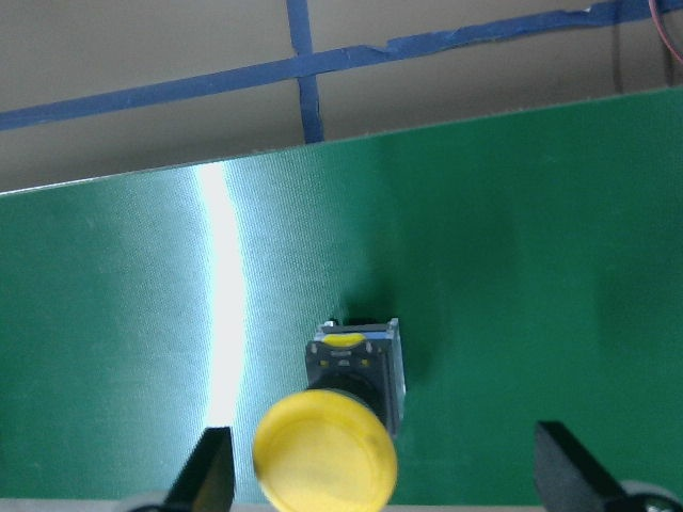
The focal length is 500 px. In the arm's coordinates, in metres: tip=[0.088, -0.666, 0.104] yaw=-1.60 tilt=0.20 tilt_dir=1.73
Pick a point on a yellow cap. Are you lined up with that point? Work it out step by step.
Yellow cap: pixel (326, 453)
Going straight down, the gripper lands at: (380, 434)
Offset right in the picture ≈ -0.011 m
Offset up in the picture ≈ 0.008 m (as if seen from straight overhead; perspective puts the point's pixel below the landing spot)
Picture right, in the arm's axes = (cos(yaw), sin(yaw)) = (cos(-1.60), sin(-1.60)) = (-0.029, -1.000)
Picture up, in the arm's axes = (-sin(yaw), cos(yaw)) = (1.000, -0.029)
Move = offset right × picture right + offset up × picture up = -0.011 × (-0.029, -1.000) + 0.008 × (1.000, -0.029) = (0.008, 0.011) m
Target = tip + move = (0.088, -0.666) + (0.008, 0.011) = (0.096, -0.655) m
Distance to move = √(0.008² + 0.011²) = 0.014 m
Lined up (within 0.02 m)? 0.014 < 0.02, so yes
